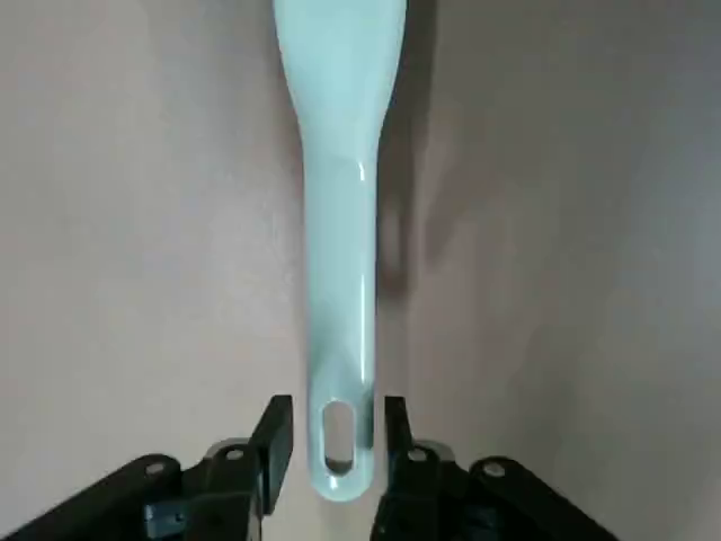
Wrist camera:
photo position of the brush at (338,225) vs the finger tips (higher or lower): higher
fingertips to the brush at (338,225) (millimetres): 70
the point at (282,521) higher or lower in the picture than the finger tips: lower
